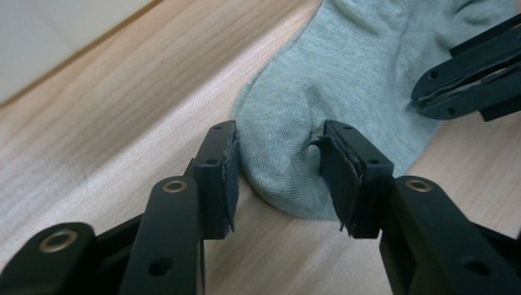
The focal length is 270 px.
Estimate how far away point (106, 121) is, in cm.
10.6
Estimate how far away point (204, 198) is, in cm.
7.5
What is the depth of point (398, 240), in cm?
6.8
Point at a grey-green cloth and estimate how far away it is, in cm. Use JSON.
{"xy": [340, 76], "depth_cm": 10.6}
